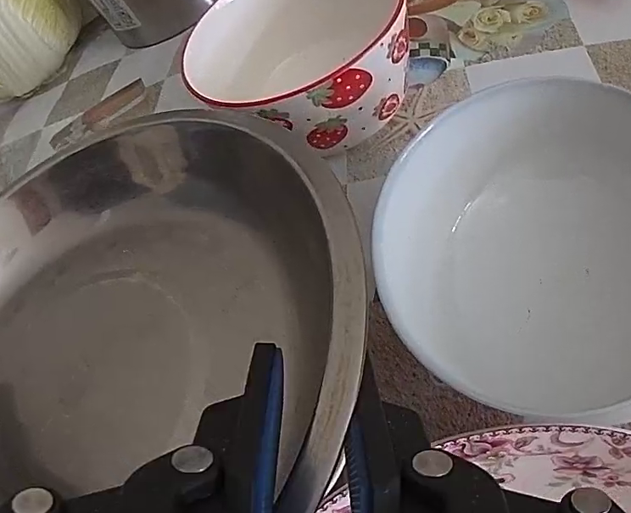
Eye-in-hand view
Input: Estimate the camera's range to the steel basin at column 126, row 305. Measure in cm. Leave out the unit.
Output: 18.9
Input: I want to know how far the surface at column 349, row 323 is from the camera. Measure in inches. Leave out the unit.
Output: 4.4
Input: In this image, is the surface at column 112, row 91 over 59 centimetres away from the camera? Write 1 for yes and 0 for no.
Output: 0
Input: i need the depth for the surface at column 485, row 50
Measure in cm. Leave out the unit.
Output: 25.1
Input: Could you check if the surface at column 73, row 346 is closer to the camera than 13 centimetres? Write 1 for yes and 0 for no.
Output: 0
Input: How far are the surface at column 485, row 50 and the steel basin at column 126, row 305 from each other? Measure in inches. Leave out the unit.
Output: 8.5
